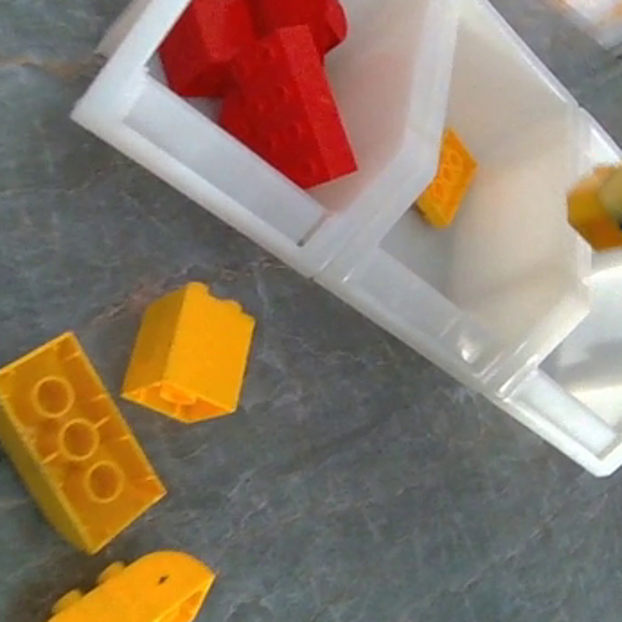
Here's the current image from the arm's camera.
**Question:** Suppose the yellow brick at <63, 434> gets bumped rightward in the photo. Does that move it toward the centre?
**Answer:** yes

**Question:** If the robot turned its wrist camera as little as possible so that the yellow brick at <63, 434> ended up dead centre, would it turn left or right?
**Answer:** left

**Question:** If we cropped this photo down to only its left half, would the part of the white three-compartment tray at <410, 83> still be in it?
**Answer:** no

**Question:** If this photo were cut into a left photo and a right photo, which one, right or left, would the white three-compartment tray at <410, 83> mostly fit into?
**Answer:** right

